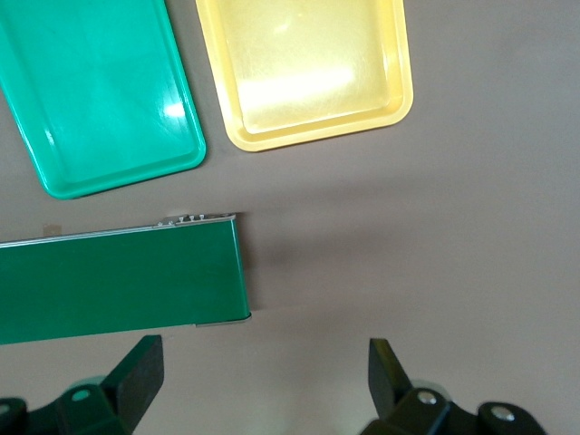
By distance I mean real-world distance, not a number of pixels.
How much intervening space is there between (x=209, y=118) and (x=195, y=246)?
18.9 cm

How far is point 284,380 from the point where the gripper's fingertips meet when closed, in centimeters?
51.1

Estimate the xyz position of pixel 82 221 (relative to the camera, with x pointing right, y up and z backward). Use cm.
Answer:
(-33.3, -0.4, -55.3)

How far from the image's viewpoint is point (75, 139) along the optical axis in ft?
1.716

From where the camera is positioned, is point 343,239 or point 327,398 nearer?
point 343,239

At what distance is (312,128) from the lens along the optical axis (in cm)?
50.7

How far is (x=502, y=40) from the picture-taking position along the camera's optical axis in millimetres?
492

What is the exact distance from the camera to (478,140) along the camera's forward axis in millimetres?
525

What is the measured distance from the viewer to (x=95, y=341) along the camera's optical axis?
603mm

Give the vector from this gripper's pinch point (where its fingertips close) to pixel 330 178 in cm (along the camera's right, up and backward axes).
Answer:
(6.9, 12.2, -37.3)

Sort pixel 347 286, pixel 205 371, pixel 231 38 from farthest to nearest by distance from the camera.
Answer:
pixel 205 371
pixel 347 286
pixel 231 38

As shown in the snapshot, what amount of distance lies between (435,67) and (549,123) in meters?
0.195

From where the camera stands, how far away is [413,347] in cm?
60.7

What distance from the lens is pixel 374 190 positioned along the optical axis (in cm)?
54.2

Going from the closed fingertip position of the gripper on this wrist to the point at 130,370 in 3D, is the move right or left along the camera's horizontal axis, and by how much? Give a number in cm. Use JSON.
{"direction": "left", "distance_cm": 4.5}

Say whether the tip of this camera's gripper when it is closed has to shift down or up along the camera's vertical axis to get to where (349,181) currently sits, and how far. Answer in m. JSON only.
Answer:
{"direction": "up", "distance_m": 0.117}

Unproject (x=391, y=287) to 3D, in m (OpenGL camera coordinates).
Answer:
(0.165, -0.114, -0.580)

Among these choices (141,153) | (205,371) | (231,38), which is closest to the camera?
(231,38)

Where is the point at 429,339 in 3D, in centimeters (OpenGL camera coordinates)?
(23.6, -20.8, -60.3)

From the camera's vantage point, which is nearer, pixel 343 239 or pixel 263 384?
pixel 343 239

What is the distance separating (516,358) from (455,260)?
0.224 m

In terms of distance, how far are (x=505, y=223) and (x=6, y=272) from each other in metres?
0.754

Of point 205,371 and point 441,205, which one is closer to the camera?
point 441,205

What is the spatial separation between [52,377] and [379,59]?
0.761 metres

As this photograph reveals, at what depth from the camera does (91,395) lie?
106 millimetres

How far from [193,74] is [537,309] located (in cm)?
67.1

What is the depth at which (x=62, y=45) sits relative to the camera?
0.492 meters
